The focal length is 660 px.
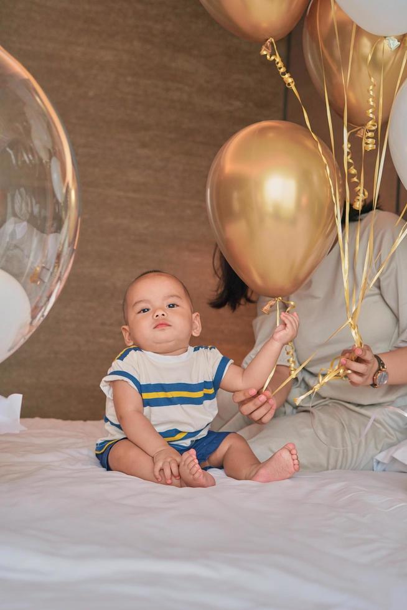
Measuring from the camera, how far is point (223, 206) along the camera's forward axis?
4.23 ft

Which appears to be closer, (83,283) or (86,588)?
(86,588)

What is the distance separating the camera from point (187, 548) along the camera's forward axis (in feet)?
2.77

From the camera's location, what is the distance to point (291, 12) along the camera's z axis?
1346 millimetres

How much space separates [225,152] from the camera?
1315 mm

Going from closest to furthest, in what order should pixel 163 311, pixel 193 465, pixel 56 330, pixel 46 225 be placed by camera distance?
1. pixel 46 225
2. pixel 193 465
3. pixel 163 311
4. pixel 56 330

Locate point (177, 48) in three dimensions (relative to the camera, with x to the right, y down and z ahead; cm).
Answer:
(-14, -144, 371)

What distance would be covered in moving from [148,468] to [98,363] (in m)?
2.30

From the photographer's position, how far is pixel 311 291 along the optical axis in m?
1.88

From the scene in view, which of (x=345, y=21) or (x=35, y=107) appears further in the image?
(x=345, y=21)

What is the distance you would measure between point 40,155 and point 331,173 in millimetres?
639

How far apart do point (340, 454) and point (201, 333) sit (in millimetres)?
2161

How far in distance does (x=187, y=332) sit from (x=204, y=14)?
9.06ft

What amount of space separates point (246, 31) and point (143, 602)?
1.12 meters

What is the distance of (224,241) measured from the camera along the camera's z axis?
1.32 metres

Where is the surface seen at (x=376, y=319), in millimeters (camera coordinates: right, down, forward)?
(446, 38, 1702)

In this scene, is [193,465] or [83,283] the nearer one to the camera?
[193,465]

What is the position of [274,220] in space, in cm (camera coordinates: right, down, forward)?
(13, -16, 123)

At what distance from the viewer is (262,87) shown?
389cm

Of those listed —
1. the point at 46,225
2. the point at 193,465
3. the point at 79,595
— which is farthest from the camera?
the point at 193,465

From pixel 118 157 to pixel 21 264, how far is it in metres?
2.86

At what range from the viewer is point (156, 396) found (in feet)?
4.88

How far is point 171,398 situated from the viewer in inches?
59.1
